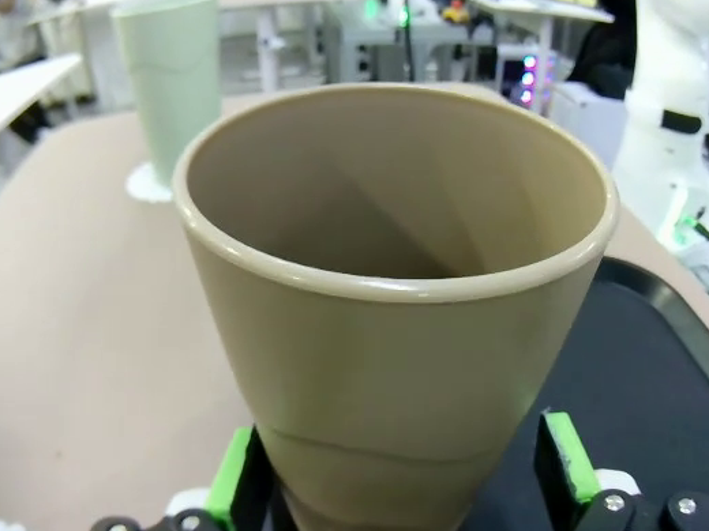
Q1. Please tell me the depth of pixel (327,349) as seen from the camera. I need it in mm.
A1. 71 millimeters

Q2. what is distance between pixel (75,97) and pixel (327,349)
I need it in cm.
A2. 376.7 centimeters

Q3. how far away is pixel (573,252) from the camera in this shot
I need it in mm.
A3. 69 millimeters

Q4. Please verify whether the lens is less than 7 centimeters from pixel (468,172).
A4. no

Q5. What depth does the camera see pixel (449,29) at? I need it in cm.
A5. 171.9 centimeters

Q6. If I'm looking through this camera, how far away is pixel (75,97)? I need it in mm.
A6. 3033 millimeters

